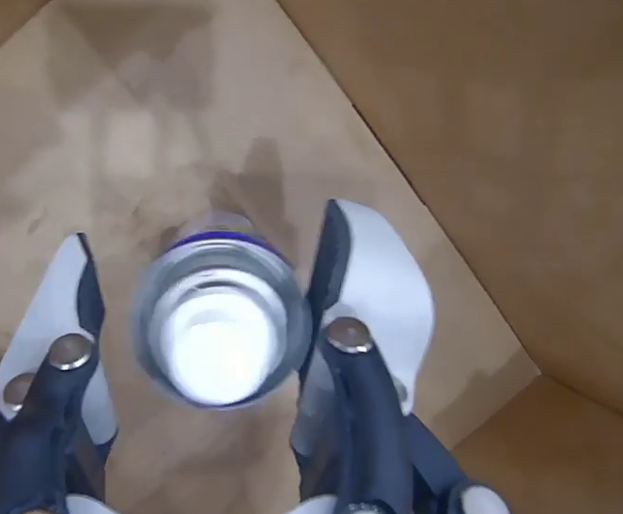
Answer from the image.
Measured from the camera, the closer of the point at <319, 193> and the point at <522, 404> is the point at <319, 193>.
A string stretched from the box floor at <9, 169> to the point at <187, 112> would measure 0.084 meters.
From the lens, the box floor at <9, 169> is about 0.179 meters away.
From where the picture was taken, the point at <206, 436> is about 0.227 meters away.
A straight line from the point at <371, 70> to the point at <522, 404> would be 0.191 meters long.
